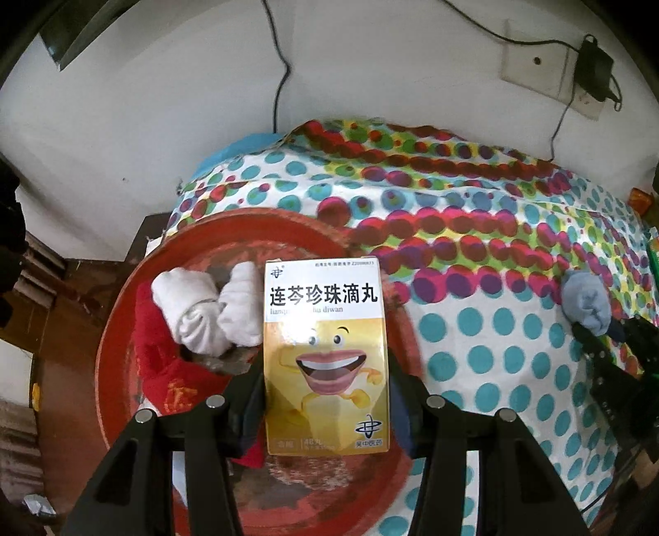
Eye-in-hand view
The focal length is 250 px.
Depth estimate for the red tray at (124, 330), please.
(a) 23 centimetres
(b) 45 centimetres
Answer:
(a) 23 centimetres
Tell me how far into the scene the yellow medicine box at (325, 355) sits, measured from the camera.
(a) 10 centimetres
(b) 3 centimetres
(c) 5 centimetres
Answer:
(a) 10 centimetres
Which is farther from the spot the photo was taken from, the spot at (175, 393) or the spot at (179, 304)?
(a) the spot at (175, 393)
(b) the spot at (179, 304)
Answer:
(b) the spot at (179, 304)
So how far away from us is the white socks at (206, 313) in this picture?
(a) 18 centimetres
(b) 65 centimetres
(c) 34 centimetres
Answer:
(a) 18 centimetres
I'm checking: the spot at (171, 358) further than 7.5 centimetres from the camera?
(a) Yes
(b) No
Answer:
(a) Yes
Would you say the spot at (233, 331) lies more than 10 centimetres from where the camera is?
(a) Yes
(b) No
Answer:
(a) Yes
